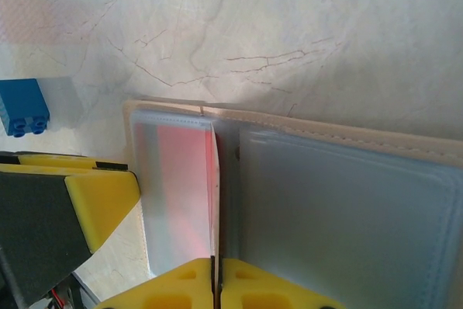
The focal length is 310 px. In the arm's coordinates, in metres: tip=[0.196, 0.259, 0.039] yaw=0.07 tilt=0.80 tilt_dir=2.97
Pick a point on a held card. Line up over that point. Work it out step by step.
Held card: at (215, 198)
Going straight down, the gripper lands at: (272, 238)
Gap right in the picture: about -0.024 m
Gap up in the picture: about 0.011 m
Picture right, in the arm's axes = (cos(yaw), sin(yaw)) = (cos(0.07), sin(0.07)) = (0.998, 0.070)
Picture up, in the arm's axes = (-sin(yaw), cos(yaw)) = (-0.070, 0.998)
Move = gap right * picture right + gap up * picture up = -0.024 * (0.998, 0.070) + 0.011 * (-0.070, 0.998) = (-0.025, 0.009) m
New position = tip + move = (0.196, 0.259) + (-0.025, 0.009) = (0.171, 0.268) m
Distance to move = sqrt((-0.025)^2 + 0.009^2) = 0.027 m
Lined up to begin with (within 0.02 m)? 0.027 >= 0.02, so no
